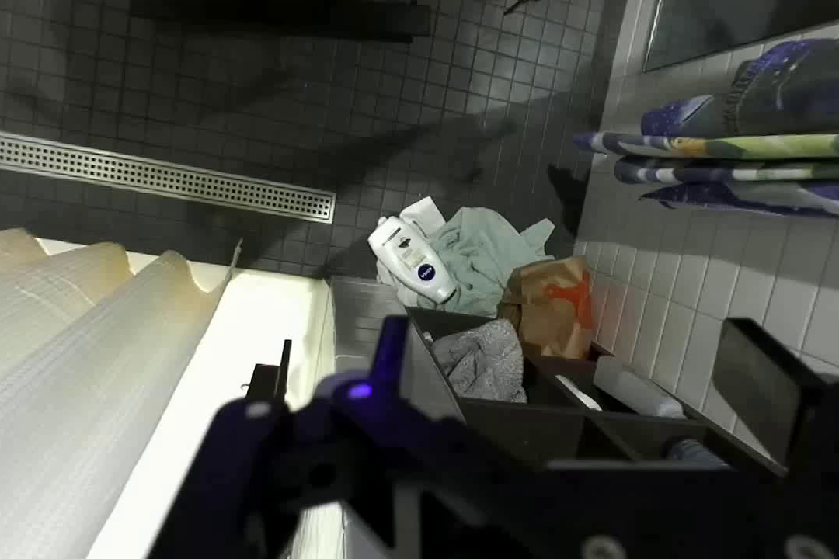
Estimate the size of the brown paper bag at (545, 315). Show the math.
Actual span ≈ 20.5 cm
Edges: (541, 261), (548, 355)
Apparent span = sqrt((548 - 541)^2 + (355 - 261)^2) = 94 px
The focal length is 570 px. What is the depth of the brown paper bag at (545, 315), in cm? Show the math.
Distance = focal length * actual span / apparent span = 570 * 20.5 / 94 = 124.3 cm
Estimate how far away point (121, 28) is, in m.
1.151
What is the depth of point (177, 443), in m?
0.658
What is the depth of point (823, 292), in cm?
75.1
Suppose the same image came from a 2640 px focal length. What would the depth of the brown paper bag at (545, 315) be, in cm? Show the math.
Distance = focal length * actual span / apparent span = 2640 * 20.5 / 94 = 575.7 cm
